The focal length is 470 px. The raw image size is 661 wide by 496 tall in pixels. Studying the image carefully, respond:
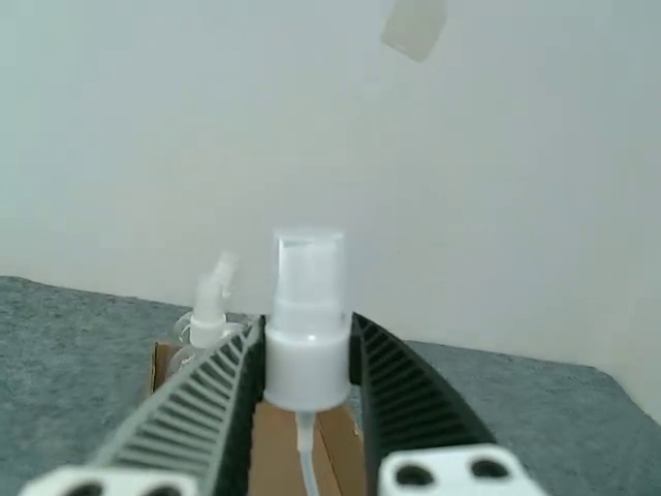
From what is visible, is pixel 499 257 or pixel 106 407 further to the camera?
pixel 499 257

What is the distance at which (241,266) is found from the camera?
1.950 feet

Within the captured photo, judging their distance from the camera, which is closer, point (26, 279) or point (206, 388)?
point (206, 388)

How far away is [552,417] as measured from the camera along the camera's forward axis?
64.4 centimetres

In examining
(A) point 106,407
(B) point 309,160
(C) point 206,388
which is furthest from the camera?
(B) point 309,160

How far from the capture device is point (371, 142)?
55.6 cm

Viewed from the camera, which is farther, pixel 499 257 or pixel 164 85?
pixel 499 257

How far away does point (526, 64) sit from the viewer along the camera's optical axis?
54.0 centimetres

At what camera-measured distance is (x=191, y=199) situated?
544 millimetres

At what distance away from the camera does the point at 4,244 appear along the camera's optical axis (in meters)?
0.522

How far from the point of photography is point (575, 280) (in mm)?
713

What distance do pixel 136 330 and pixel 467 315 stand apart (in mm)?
469

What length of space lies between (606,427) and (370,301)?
38.6cm

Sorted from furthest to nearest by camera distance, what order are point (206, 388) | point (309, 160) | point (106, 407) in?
point (309, 160)
point (106, 407)
point (206, 388)

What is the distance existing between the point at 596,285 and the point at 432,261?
0.281 meters

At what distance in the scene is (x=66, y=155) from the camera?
488 millimetres

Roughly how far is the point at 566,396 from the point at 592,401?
50 millimetres

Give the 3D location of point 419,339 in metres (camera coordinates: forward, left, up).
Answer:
(0.714, -0.139, -0.132)

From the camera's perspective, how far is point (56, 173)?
496mm

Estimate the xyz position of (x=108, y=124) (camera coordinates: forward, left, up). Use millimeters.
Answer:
(482, 228, 133)

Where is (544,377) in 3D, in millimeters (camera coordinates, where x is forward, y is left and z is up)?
(731, -337, -194)

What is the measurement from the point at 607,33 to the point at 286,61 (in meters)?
0.373

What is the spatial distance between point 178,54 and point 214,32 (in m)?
0.042
